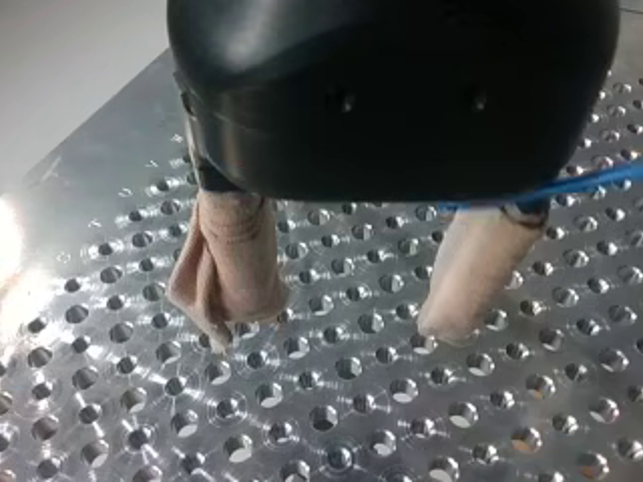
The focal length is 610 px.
How distant is the spot at pixel 121,272 from the spot at pixel 65,23? [inches] Roughly is fine. Leave out the unit.
8

Does the spot at pixel 533,362 lie beyond 11 inches of the camera? Return a boolean.
False

If you stretched a string from the spot at pixel 533,362 straight to the spot at pixel 47,366, how long would it be? [inches] Roughly is fine. Leave out the unit.
7

What distance separates the spot at pixel 129,260 from the spot at pixel 619,282? [inches] Roughly is fine. Leave out the unit.
7

Camera-to-spot at pixel 619,282 range? [inches] Roughly is fine. Leave out the unit.
9

